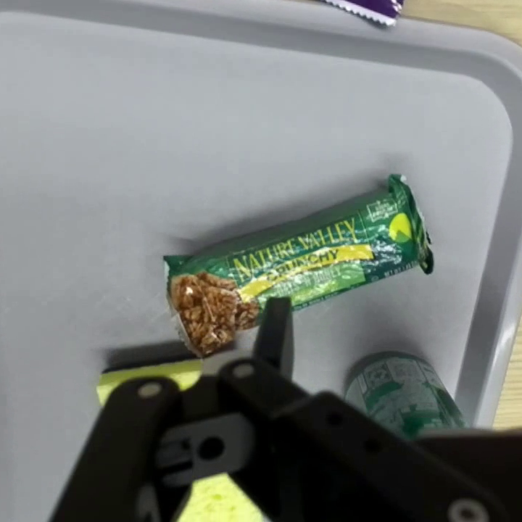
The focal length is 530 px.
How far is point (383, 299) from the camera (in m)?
0.290
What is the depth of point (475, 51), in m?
0.240
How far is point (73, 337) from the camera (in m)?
0.273
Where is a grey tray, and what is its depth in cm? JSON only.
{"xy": [49, 182], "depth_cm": 24.6}
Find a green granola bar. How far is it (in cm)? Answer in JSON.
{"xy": [309, 254], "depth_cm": 24.9}
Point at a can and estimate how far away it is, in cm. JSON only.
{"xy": [404, 392], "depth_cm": 25.8}
